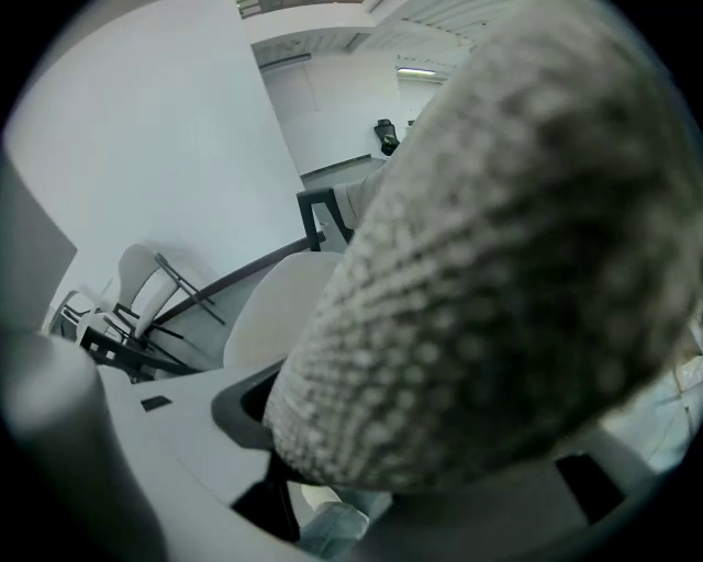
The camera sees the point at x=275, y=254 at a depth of 1256 millimeters.
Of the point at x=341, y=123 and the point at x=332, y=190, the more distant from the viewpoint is the point at x=341, y=123.
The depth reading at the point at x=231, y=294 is 1179 millimeters.
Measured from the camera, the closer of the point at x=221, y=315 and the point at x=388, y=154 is the point at x=221, y=315.
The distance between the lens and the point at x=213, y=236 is 973 millimeters.
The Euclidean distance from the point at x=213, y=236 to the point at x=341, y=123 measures 3343 millimeters.
